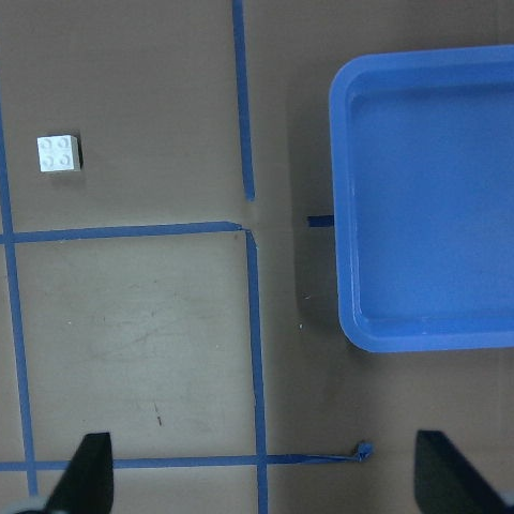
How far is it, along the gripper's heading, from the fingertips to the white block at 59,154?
Approx. 0.319 m
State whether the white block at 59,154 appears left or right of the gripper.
Left
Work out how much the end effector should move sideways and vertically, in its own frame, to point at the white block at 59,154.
Left 0.173 m; up 0.120 m
